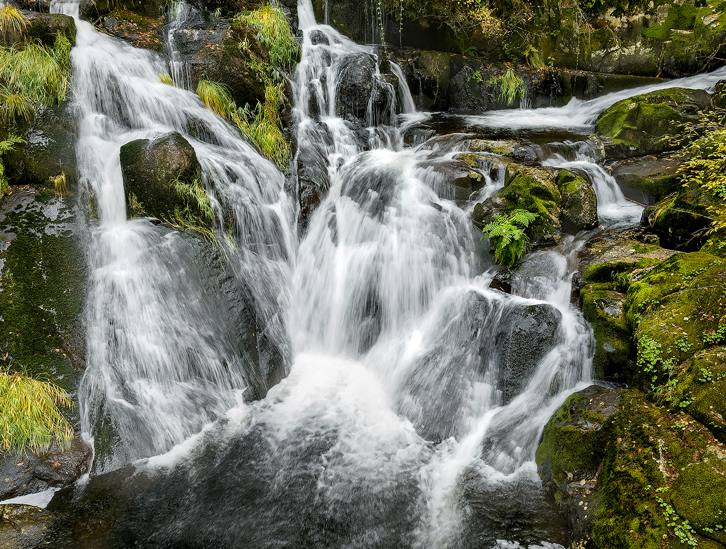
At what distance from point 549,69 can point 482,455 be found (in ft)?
29.4

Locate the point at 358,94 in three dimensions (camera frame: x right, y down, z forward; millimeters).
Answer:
(-88, -3543, 9616)

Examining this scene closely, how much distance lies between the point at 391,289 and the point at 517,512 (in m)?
3.30

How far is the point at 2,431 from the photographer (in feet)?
16.4

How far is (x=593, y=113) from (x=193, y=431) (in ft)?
30.9

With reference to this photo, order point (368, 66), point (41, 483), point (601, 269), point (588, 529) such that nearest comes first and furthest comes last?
point (588, 529) < point (41, 483) < point (601, 269) < point (368, 66)

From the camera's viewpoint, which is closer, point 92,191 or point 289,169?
point 92,191

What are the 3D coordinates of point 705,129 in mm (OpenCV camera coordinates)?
(5338, -2267, 7580)

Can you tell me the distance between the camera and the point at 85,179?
652cm

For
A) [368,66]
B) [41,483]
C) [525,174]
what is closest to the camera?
[41,483]

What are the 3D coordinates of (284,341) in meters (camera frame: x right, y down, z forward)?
(-1.05, 0.87, 6.86)

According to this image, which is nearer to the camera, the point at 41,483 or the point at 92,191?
the point at 41,483

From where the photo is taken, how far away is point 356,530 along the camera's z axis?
15.2 ft

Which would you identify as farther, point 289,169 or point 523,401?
point 289,169

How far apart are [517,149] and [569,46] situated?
431 cm

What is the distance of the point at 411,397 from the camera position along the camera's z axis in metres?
6.17

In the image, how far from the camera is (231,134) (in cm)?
782

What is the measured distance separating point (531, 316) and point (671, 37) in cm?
905

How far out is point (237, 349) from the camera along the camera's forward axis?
631cm

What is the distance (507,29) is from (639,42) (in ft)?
10.0

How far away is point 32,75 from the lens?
6637 millimetres

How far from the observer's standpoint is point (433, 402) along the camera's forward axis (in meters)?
6.03

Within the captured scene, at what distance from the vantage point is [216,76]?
8097mm
